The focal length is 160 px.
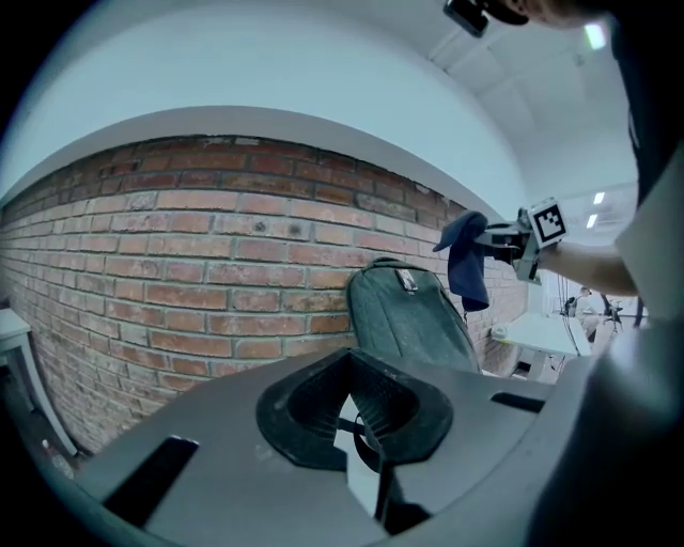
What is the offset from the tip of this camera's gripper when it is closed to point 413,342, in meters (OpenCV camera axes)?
(0.111, 0.072, 0.147)

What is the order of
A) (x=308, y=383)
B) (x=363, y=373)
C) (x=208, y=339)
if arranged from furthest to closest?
1. (x=208, y=339)
2. (x=363, y=373)
3. (x=308, y=383)

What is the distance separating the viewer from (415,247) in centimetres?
52.6

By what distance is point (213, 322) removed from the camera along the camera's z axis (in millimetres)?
303

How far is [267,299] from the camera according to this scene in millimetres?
354

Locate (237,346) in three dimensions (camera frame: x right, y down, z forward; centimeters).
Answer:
(-25.7, 18.0, 32.1)

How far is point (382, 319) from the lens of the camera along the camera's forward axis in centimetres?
28.6

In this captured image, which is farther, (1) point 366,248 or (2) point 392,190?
(2) point 392,190

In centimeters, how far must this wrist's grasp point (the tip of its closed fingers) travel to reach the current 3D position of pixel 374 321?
18.4

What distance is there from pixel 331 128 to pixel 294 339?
51.2cm

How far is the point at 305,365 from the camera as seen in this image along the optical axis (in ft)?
0.269

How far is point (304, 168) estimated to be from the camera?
15.31 inches

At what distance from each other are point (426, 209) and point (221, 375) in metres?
0.837

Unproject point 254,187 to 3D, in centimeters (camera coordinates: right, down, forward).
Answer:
(-22.6, -21.1, 34.4)

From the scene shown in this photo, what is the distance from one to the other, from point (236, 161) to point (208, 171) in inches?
3.02

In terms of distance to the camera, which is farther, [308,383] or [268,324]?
[268,324]

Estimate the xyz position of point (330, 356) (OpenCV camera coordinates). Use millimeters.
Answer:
(-9, 55, 96)

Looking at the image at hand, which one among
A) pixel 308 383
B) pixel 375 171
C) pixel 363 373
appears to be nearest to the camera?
pixel 308 383

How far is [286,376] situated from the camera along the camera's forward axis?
0.069m

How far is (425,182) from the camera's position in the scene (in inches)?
18.79

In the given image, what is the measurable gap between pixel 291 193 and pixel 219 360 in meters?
0.455

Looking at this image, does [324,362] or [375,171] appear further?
[375,171]

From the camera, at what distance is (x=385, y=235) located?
0.481m

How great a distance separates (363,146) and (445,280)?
21.83 inches

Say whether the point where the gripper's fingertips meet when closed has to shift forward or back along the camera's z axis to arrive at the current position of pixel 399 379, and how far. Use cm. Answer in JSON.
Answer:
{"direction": "back", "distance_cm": 4.4}

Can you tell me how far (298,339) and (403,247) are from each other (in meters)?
0.417

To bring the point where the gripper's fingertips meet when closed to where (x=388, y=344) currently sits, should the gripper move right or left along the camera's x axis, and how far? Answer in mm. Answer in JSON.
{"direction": "right", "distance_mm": 64}
